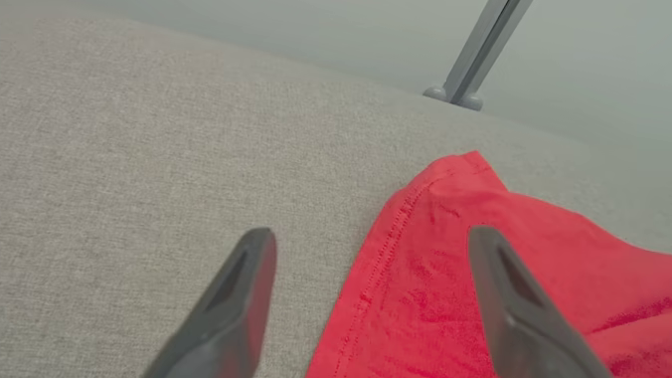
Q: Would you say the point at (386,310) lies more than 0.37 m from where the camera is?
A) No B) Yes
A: A)
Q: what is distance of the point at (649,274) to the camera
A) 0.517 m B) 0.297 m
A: B)
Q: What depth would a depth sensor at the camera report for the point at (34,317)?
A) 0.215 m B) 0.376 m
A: A)
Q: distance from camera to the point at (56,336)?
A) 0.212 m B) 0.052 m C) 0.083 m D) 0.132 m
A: A)
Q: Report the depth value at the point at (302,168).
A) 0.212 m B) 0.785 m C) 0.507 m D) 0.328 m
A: D)
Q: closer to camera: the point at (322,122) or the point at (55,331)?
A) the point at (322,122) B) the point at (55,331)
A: B)
